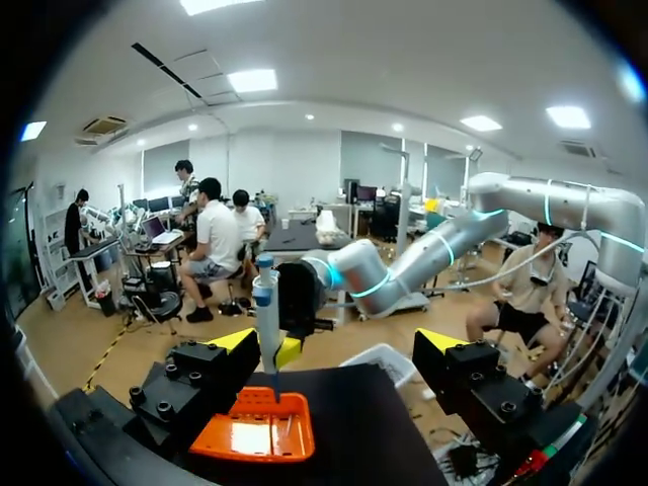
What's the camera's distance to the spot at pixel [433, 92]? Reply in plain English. Its depth is about 2.09 metres.
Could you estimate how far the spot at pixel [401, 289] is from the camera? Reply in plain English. Approximately 0.45 metres.
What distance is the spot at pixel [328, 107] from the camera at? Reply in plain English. 2.99 metres from the camera.
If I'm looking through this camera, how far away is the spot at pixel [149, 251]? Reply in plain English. The camera is 1.41 metres from the spot at pixel [149, 251].
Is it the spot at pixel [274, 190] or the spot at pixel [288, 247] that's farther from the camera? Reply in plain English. The spot at pixel [274, 190] is the more distant one.
